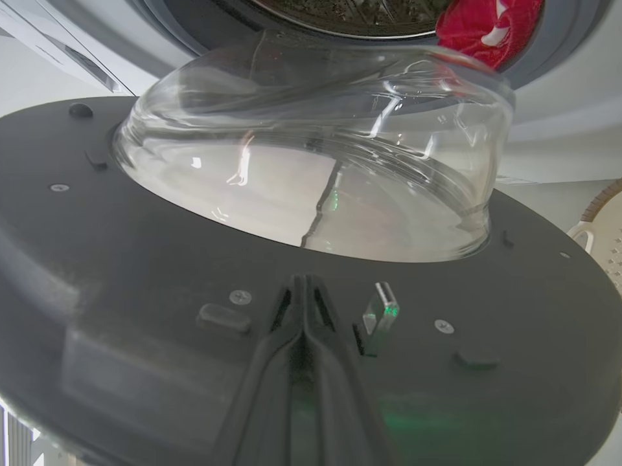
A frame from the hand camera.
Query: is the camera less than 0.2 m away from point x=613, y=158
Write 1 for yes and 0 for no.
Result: 0
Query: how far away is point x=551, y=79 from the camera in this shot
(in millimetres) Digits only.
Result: 267
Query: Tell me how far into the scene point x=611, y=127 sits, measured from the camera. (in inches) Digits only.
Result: 12
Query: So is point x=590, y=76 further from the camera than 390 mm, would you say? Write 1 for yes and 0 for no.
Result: 0
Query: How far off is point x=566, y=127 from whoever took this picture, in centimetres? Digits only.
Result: 33
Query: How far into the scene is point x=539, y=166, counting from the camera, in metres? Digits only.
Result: 0.45
